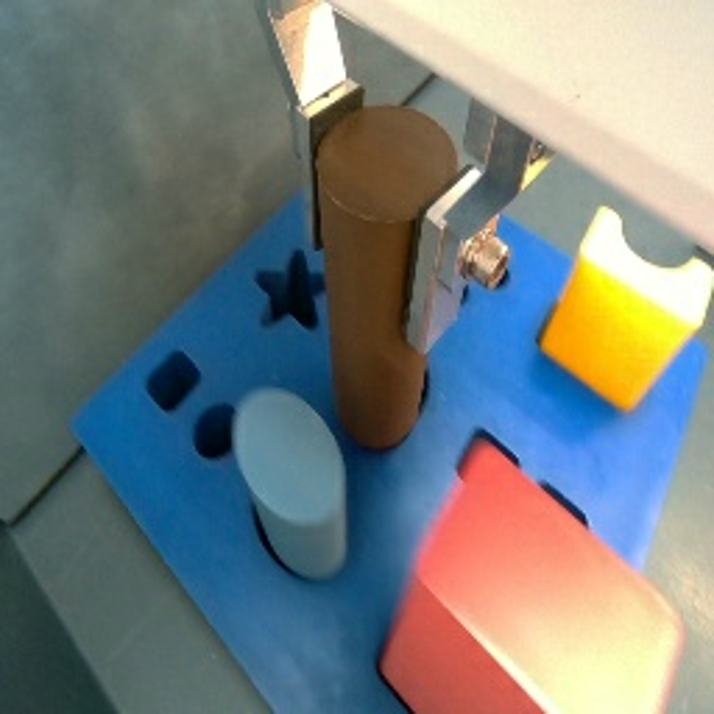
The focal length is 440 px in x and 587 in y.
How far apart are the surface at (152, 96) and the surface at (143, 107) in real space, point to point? ~0.8 centimeters.
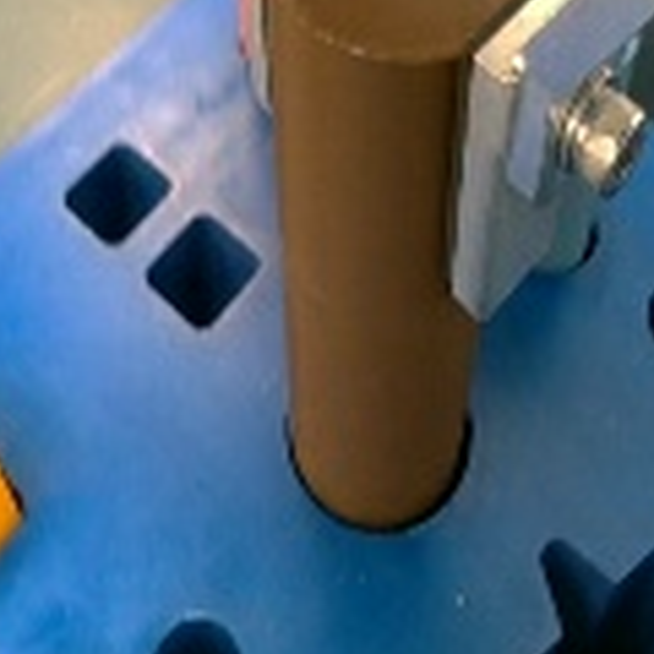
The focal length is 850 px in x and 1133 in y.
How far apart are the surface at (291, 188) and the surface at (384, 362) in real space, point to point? ~3.0 centimeters.
